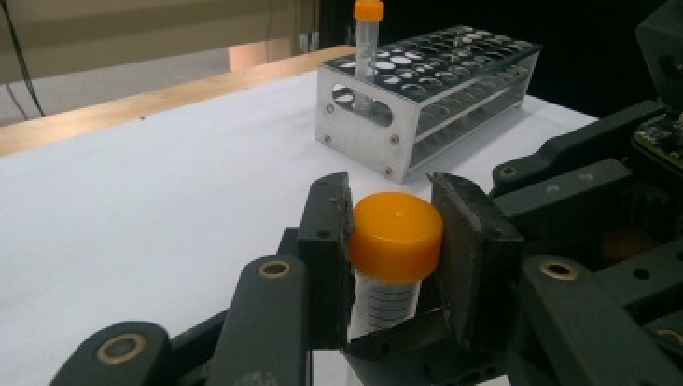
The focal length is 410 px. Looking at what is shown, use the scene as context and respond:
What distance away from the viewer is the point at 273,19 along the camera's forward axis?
1697 mm

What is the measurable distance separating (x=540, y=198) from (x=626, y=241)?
0.100 feet

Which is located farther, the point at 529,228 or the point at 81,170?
the point at 81,170

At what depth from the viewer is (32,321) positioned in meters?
0.21

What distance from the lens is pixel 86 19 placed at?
51.00 inches

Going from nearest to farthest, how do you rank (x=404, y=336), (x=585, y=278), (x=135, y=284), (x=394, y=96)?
1. (x=585, y=278)
2. (x=404, y=336)
3. (x=135, y=284)
4. (x=394, y=96)

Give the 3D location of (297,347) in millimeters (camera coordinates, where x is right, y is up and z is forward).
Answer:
(-6, -21, 54)

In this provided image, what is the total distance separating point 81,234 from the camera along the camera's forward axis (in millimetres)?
265

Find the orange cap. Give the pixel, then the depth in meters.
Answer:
(396,235), 0.091 meters

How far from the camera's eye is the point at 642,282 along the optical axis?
8.7 centimetres

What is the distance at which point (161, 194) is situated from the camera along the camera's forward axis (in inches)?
11.98

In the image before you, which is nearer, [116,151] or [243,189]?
[243,189]

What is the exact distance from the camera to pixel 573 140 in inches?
5.16

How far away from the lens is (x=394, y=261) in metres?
0.09

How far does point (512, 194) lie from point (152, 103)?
0.45 m

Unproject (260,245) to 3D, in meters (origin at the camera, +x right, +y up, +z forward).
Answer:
(-0.054, -0.035, 0.269)

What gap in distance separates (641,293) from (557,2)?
106.0 cm

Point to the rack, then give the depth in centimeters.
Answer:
(430, 90), 31.4 centimeters

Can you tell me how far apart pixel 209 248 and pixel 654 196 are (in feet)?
0.76
